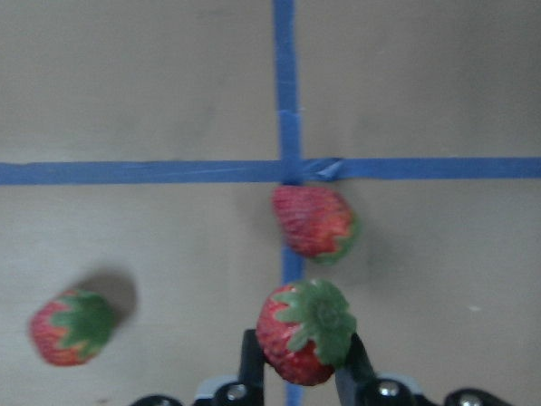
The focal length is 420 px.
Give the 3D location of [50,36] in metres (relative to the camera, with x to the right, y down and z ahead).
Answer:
(-0.094, -0.071, 0.178)

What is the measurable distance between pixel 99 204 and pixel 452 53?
6.80 inches

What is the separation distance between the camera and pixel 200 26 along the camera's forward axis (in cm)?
18.1

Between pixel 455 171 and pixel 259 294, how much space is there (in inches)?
4.25

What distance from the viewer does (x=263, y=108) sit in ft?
0.615

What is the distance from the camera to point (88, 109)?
0.183 m

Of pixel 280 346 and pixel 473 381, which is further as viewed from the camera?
pixel 473 381

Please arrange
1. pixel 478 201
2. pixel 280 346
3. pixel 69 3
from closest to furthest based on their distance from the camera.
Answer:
1. pixel 280 346
2. pixel 69 3
3. pixel 478 201

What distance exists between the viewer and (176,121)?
7.31 inches

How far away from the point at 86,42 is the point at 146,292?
11.3cm

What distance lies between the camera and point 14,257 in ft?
0.619

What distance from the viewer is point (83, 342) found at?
16.7 centimetres

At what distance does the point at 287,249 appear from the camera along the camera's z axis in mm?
197

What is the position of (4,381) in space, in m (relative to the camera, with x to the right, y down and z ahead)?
(-0.125, 0.084, 0.196)

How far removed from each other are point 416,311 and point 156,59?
0.168 meters

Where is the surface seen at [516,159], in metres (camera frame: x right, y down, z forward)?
(0.115, -0.020, 0.198)

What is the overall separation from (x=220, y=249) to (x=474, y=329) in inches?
5.14

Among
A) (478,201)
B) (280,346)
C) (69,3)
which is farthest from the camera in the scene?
(478,201)

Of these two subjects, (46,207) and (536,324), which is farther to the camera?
(536,324)

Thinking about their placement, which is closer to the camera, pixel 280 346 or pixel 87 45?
pixel 280 346

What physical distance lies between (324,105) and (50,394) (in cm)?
18.7

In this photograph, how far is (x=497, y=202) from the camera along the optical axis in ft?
0.657

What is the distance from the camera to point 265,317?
140mm
